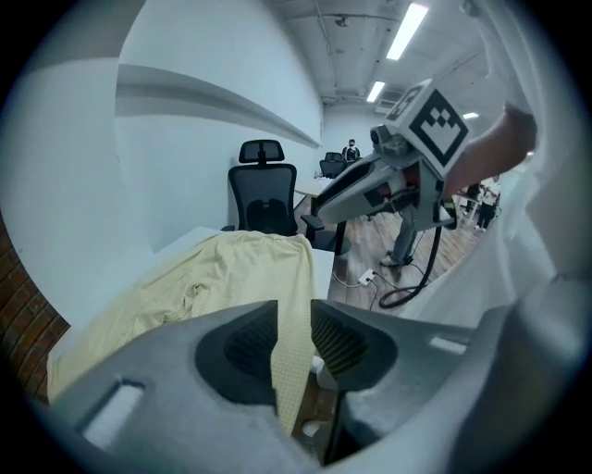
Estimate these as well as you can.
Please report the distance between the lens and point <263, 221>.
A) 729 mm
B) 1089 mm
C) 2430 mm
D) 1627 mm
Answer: B) 1089 mm
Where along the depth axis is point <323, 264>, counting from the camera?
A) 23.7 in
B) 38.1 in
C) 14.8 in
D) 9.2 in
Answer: C) 14.8 in
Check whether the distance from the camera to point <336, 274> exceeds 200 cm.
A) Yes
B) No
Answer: B) No
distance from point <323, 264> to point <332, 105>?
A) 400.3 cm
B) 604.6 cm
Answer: B) 604.6 cm
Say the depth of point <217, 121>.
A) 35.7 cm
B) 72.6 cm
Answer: B) 72.6 cm
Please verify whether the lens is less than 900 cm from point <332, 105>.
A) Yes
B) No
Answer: A) Yes
